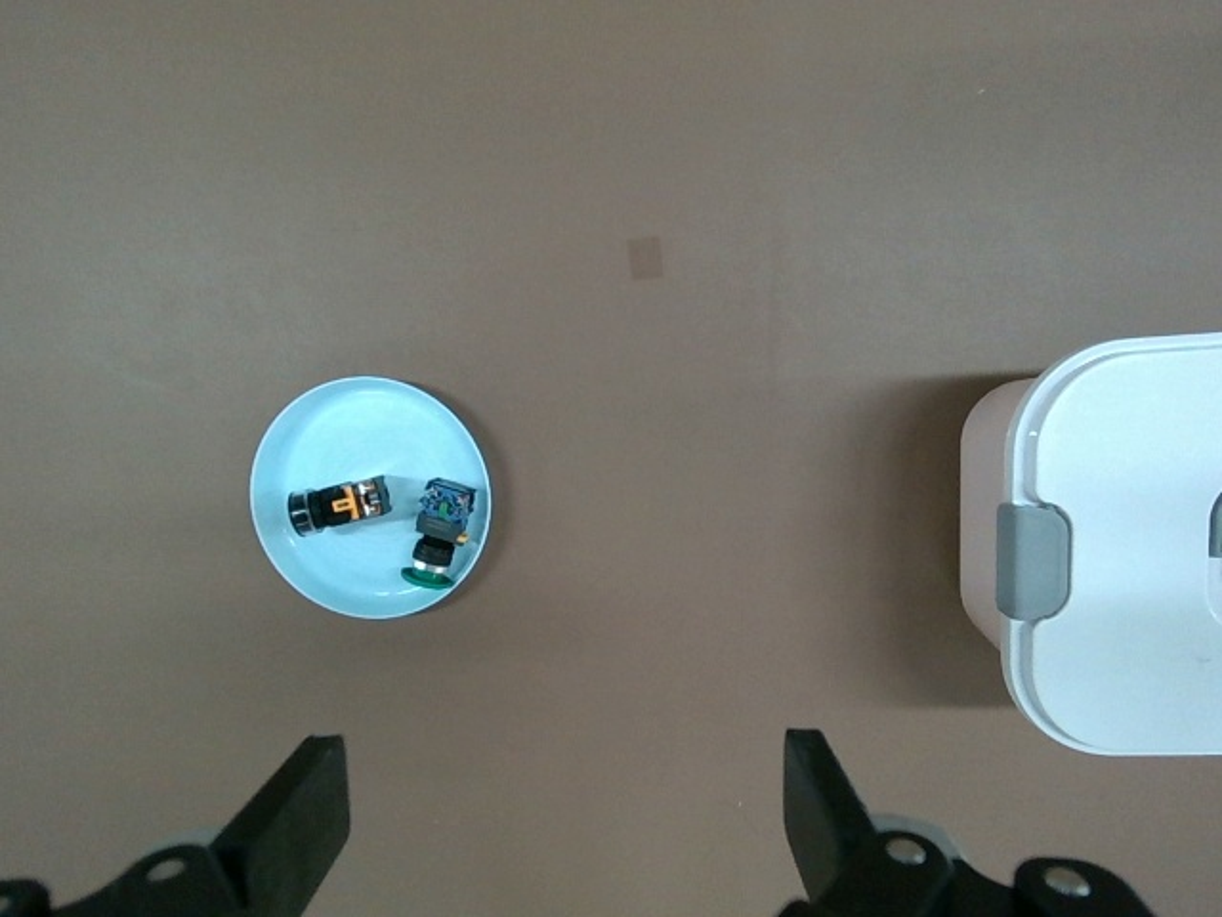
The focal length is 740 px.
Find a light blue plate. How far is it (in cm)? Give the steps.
Location: (358, 428)
Edges: (288, 580), (454, 414)
Span in pixels = √((454 - 288)² + (580 - 414)²) = 235 px
True span ≈ 18.5 cm
Distance from the camera = focal length × true span / span in pixels = 740 × 18.5 / 235 = 58.3 cm
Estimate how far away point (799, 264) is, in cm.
54.3
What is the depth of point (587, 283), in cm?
55.1
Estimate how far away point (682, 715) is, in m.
0.58
